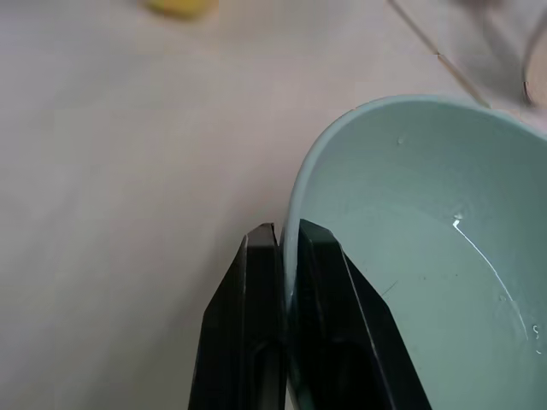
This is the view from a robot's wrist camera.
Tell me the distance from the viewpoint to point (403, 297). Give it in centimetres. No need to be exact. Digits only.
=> 13
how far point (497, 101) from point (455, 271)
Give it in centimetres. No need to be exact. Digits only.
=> 20
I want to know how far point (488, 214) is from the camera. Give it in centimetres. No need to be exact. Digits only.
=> 14
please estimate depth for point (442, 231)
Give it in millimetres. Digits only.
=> 142
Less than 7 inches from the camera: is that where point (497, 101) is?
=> No.
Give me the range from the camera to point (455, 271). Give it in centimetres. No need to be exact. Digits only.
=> 14
